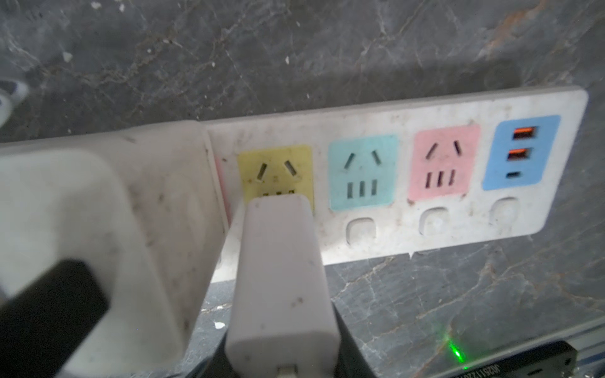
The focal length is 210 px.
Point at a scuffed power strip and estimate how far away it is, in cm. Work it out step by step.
Pixel: (409, 236)
Endpoints: (394, 102), (410, 254)
Size in pixels = sqrt((410 - 394)**2 + (254 - 102)**2) = 153 px
Actual size ~ 8.2 cm
Depth = focal length * actual size / size in pixels = 210 * 8.2 / 153 = 11.3 cm
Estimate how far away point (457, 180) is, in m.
0.11
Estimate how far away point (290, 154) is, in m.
0.10
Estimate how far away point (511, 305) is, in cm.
19.7
